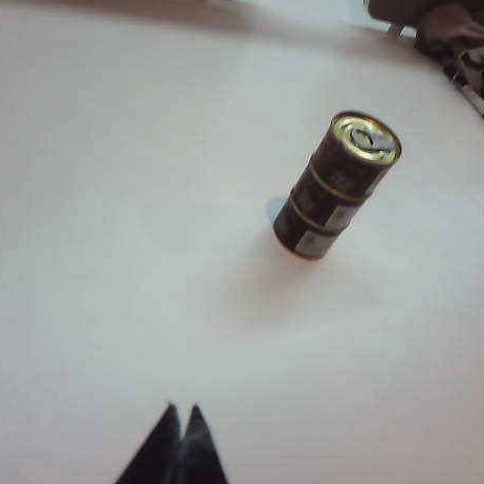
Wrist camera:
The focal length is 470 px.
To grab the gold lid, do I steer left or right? Right, as far as I can tell.
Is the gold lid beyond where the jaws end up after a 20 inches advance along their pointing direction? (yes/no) No
